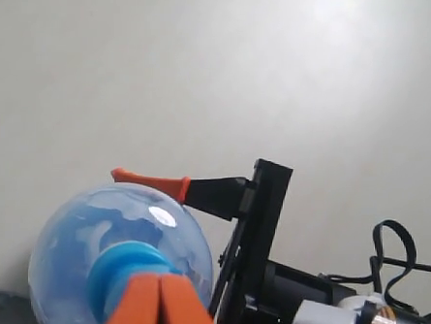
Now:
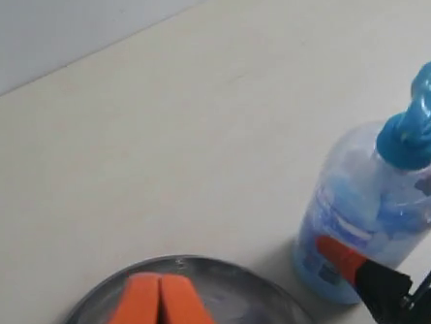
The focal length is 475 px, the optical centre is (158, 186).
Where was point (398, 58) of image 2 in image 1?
out of view
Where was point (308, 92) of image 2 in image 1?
[79, 22]
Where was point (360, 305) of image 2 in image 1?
hidden
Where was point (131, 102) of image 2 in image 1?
out of view
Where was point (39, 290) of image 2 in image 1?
out of view
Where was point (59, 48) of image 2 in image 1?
out of view
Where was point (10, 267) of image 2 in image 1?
out of view
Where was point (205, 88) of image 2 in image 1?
out of view
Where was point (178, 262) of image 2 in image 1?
out of view
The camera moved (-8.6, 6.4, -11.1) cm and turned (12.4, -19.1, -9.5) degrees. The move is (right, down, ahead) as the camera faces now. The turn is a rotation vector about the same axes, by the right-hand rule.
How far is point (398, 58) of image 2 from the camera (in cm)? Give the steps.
In image 1: out of view, so can't triangulate
Depth by eye: about 63.6 cm
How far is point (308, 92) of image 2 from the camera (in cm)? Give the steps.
In image 1: (79, 22)
Lens distortion: small
Without the rotation = (79, 22) rotated by (-12.4, 19.1, 9.5) degrees = (258, 133)
Disparity in x = 258 - 308 = -50 px
Pixels from centre = 258 - 158 = 100 px
Depth = (focal length * move right - pixels from centre * move ahead) / disparity = (475 * (-8.6) - 100 * (-11.1)) / (-50) = (-4085 - (-1110)) / (-50) = -2975 / (-50) = 59.5 cm
